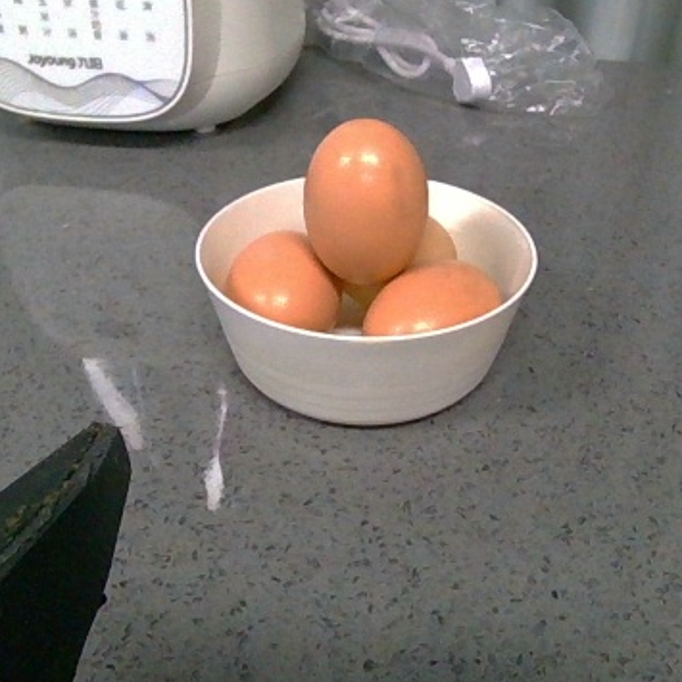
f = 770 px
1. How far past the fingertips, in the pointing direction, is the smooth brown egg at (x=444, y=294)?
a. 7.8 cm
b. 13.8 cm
b
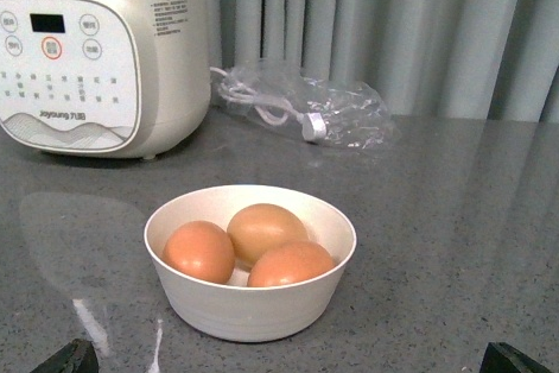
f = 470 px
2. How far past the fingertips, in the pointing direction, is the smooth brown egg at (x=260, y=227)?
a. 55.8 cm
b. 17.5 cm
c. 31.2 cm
b
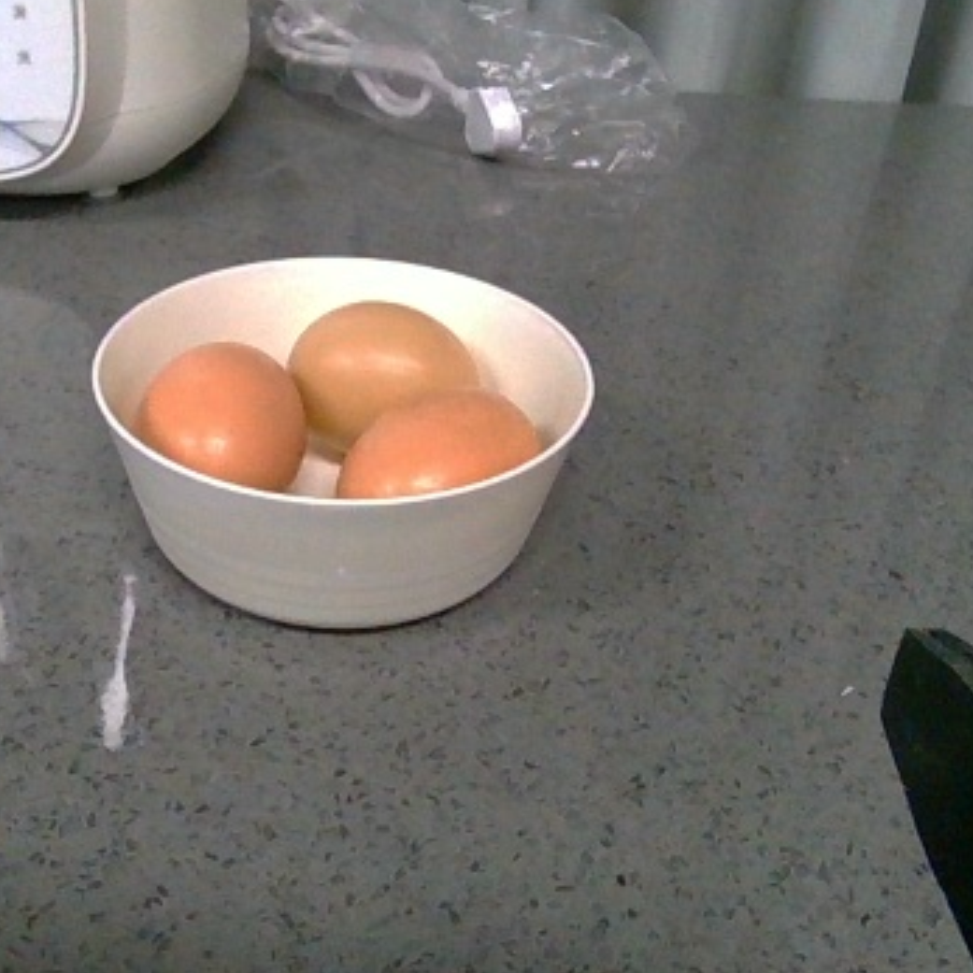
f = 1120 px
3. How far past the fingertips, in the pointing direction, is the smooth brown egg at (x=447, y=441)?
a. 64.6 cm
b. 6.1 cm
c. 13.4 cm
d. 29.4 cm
c
